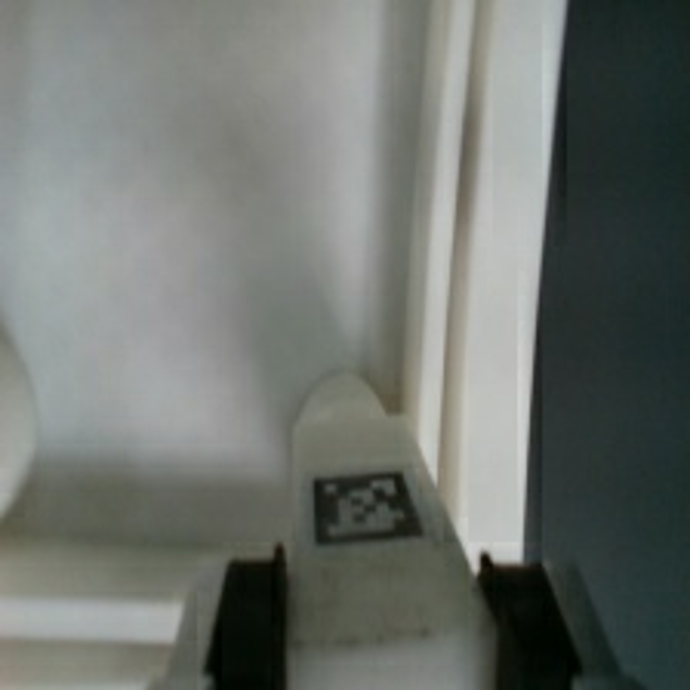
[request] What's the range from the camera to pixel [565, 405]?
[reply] Pixel [565, 405] appears at a camera distance of 17.7 centimetres.
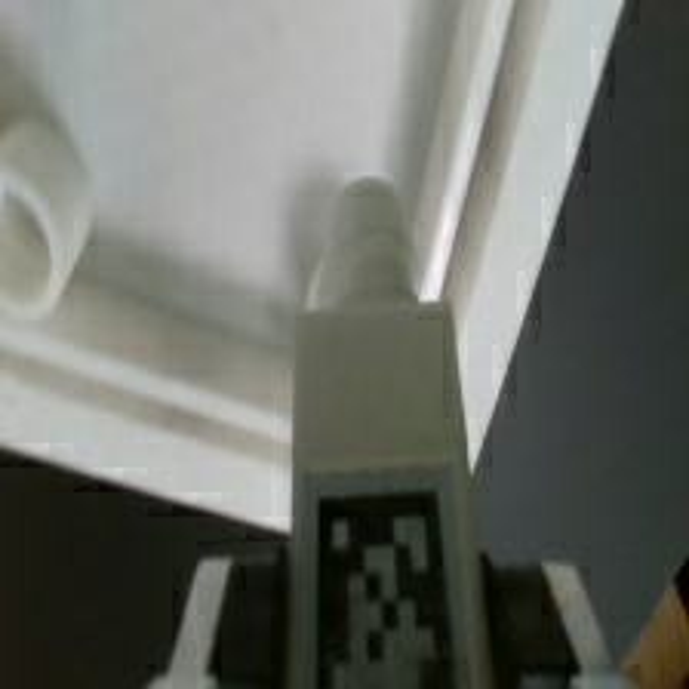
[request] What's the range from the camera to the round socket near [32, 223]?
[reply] The round socket near [32, 223] appears at a camera distance of 17.2 centimetres.
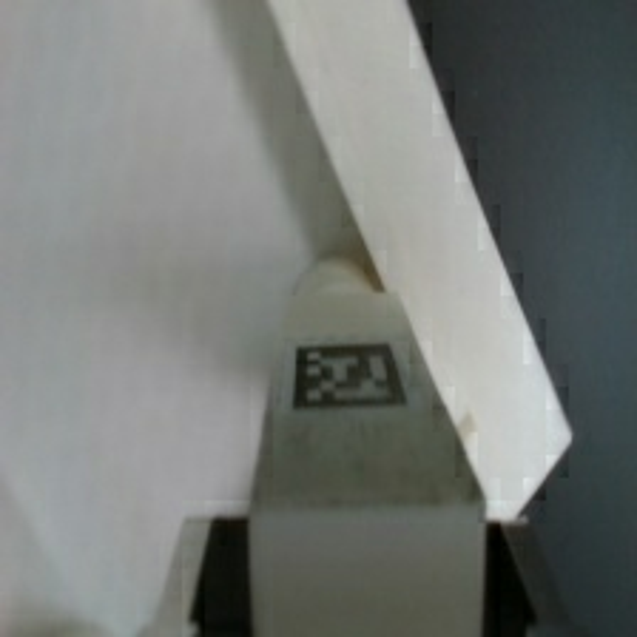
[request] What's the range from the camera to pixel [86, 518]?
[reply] Pixel [86, 518] appears at a camera distance of 15.8 centimetres.
